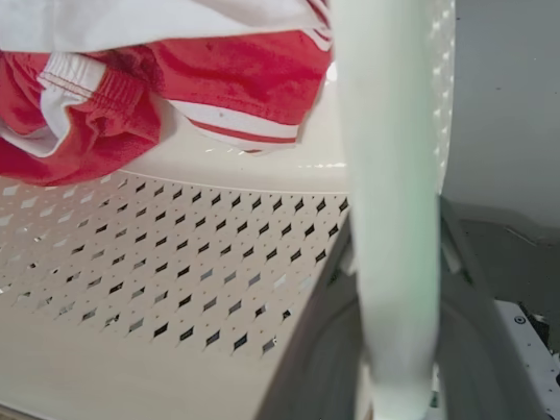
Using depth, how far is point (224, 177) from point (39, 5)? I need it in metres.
0.103
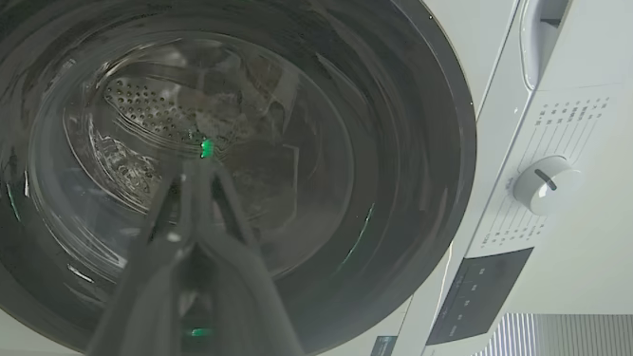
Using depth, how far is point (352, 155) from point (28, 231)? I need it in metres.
0.336
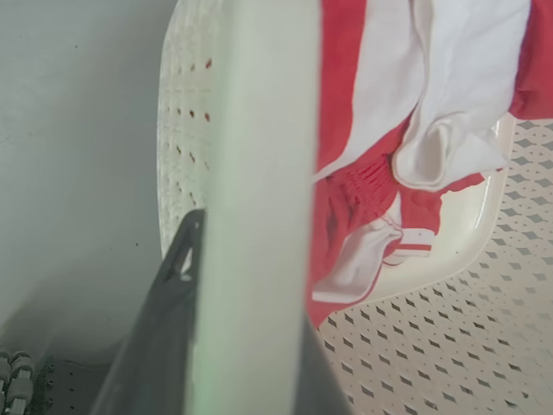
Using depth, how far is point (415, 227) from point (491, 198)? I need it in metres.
0.100
